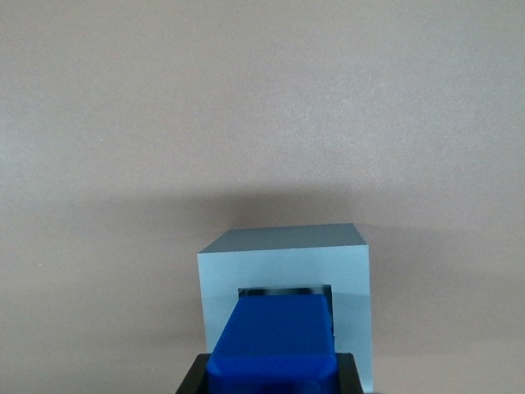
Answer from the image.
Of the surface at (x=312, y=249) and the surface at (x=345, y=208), the surface at (x=312, y=249) is higher.
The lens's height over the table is 28.0 cm.
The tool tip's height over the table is 13.5 cm.
